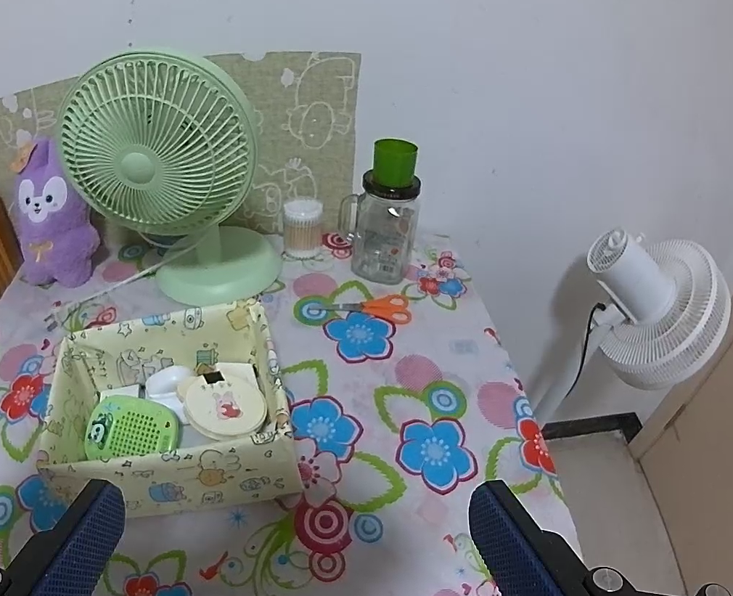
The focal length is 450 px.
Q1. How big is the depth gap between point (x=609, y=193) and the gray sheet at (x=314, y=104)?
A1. 16.4 cm more distance.

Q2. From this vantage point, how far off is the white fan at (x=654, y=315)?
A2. Close to 65.9 cm.

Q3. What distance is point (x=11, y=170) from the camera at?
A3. 51.8 cm.

